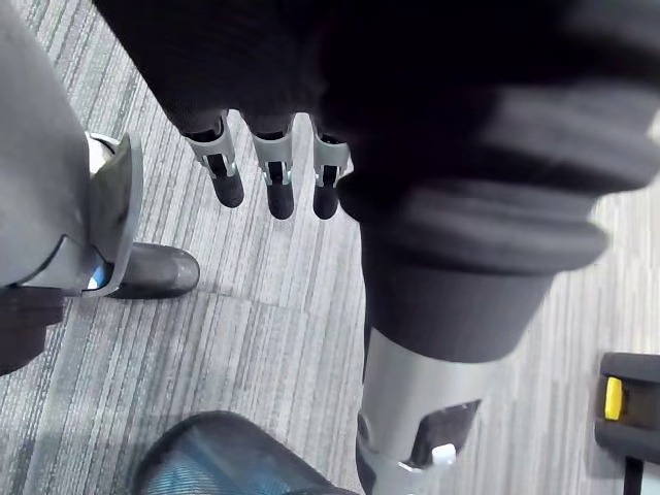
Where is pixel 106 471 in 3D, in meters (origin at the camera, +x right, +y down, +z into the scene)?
(-0.310, 0.289, 0.417)

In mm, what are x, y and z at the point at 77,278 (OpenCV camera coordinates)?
(-139, 12, 167)

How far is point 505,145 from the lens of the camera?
0.047 metres

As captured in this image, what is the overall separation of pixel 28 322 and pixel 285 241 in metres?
0.437

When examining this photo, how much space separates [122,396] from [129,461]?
0.294 feet

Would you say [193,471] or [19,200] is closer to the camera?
[19,200]

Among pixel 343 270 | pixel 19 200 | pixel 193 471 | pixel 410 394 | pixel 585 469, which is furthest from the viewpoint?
pixel 585 469

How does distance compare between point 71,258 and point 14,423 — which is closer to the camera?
point 71,258

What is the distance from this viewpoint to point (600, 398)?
38.79 inches

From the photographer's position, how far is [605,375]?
1.021 meters

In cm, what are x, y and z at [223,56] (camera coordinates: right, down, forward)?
(-2.3, -4.0, 6.2)

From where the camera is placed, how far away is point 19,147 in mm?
119

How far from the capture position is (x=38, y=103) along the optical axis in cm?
12.9

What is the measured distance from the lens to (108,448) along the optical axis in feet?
1.380

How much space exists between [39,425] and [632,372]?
157.4 cm

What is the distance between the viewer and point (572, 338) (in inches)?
36.41

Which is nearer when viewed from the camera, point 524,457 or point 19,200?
point 19,200

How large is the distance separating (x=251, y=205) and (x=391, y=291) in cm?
51.1

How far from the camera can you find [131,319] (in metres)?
0.446

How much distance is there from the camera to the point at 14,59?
0.380 feet

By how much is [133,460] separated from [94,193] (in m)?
0.434

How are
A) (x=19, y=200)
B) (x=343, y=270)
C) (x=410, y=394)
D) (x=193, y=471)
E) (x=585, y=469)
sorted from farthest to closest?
(x=585, y=469)
(x=343, y=270)
(x=193, y=471)
(x=19, y=200)
(x=410, y=394)

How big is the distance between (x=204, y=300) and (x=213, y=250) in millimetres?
82
